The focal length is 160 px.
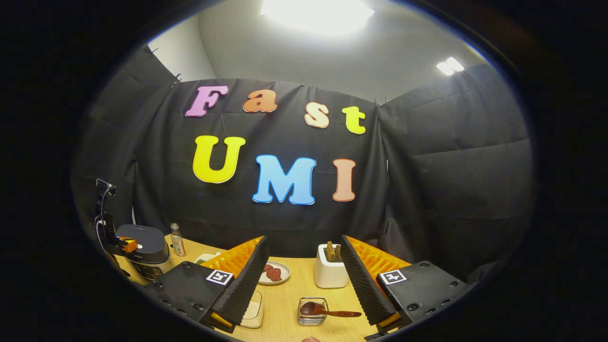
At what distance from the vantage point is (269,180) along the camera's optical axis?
853 mm

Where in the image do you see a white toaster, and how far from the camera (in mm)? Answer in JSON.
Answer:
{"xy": [331, 271], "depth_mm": 423}

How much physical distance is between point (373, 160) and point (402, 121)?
42.0 centimetres

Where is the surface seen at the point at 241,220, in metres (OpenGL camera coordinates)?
(-0.365, -0.300, -0.788)

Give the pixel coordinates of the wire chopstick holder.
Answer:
[309, 318]

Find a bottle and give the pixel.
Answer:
(178, 240)

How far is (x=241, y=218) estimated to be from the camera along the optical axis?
79.0 centimetres

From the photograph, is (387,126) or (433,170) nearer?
(433,170)

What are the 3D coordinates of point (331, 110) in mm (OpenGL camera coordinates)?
(191, 524, -1022)

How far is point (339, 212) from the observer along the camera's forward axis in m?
0.90

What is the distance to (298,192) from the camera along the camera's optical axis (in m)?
0.87

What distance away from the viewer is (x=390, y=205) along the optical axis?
91.5cm

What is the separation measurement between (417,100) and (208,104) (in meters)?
1.51

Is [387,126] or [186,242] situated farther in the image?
[387,126]

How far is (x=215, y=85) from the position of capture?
82.6 cm

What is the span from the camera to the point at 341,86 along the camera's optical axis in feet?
6.97

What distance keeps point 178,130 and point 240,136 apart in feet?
1.64

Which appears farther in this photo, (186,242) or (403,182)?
(403,182)

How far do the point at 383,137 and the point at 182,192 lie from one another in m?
1.48

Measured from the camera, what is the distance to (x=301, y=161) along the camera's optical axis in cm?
90.4
